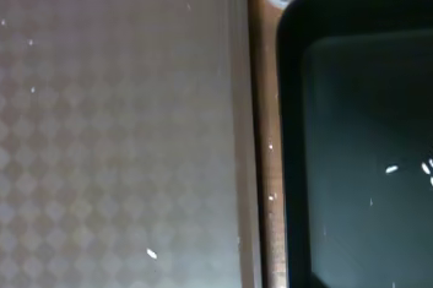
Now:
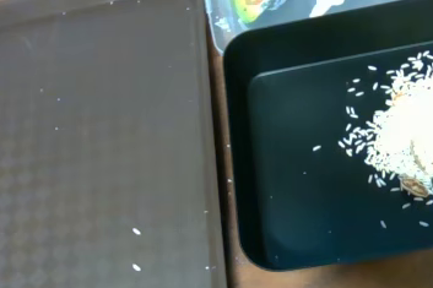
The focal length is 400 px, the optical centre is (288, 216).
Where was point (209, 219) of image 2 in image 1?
[243, 250]
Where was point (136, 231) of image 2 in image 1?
[151, 253]
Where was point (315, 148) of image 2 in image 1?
[390, 170]
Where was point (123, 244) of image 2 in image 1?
[136, 266]
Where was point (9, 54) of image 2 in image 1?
out of view
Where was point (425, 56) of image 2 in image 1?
out of view
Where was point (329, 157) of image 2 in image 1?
[406, 185]
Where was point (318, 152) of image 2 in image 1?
[392, 176]
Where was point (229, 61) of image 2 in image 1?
[285, 33]
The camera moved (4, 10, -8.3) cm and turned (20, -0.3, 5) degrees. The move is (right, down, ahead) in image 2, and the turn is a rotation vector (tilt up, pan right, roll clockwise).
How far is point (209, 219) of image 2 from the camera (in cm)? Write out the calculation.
In image 1: (243, 250)
Lens distortion: small
Without the rotation = (243, 250) rotated by (-20, 0.3, -5) degrees = (251, 405)
Parallax in y = 405 - 219 = 186 px
Pixels from centre = 405 - 216 = 189 px
Depth = (focal length × move down - pixels from centre × move ahead) / parallax = (400 × 10 - 189 × (-8.3)) / 186 = (4000 - (-1568.7)) / 186 = 5568.7 / 186 = 29.9 cm
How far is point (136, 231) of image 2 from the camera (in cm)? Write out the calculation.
In image 1: (151, 253)
Lens distortion: small
Without the rotation = (151, 253) rotated by (-20, 0.3, -5) degrees = (150, 418)
Parallax in y = 418 - 231 = 187 px
Pixels from centre = 418 - 216 = 202 px
Depth = (focal length × move down - pixels from centre × move ahead) / parallax = (400 × 10 - 202 × (-8.3)) / 187 = (4000 - (-1676.6)) / 187 = 5676.6 / 187 = 30.4 cm
